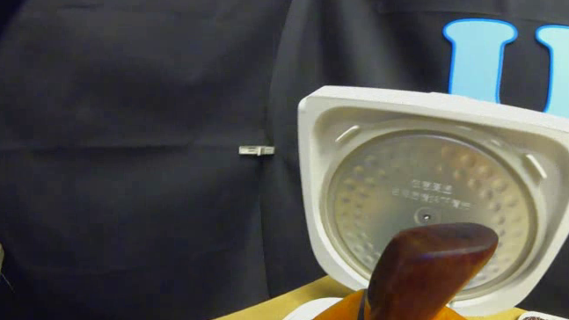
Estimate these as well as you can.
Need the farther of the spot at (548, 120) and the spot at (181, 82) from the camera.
the spot at (181, 82)
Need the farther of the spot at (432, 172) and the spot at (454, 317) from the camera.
the spot at (432, 172)
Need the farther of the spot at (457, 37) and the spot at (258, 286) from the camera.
the spot at (258, 286)
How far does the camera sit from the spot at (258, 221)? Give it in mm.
888 millimetres
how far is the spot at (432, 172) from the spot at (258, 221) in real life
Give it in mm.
758 millimetres
